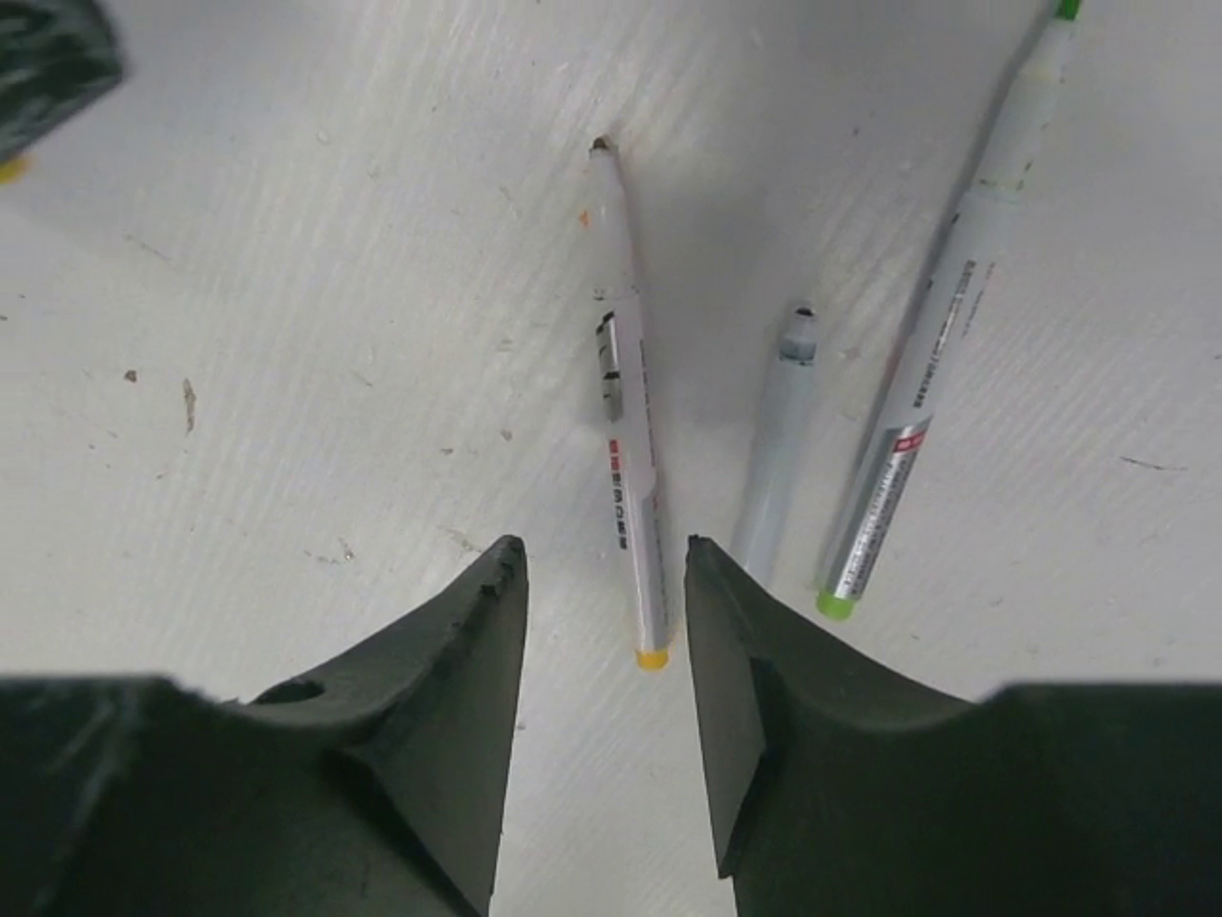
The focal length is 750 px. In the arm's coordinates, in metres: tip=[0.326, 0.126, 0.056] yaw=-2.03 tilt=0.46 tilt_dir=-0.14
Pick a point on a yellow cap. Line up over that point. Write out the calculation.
Yellow cap: at (655, 660)
Spot straight below the gripper: (628, 481)
Error right in the image ≈ 0.008 m
Error up in the image ≈ -0.052 m
Image right, in the arm's axes = (cos(yaw), sin(yaw)) = (cos(-2.03), sin(-2.03)) = (-0.443, -0.896)
Image up, in the arm's axes = (-sin(yaw), cos(yaw)) = (0.896, -0.443)
Move = error right × image right + error up × image up = 0.008 × (-0.443, -0.896) + (-0.052) × (0.896, -0.443) = (-0.050, 0.016) m
Target = tip + move = (0.326, 0.126) + (-0.050, 0.016) = (0.276, 0.142) m
Distance to move = √((-0.050)² + 0.016²) = 0.052 m
Lined up before the move (within 0.02 m)? 0.052 ≥ 0.02, so no
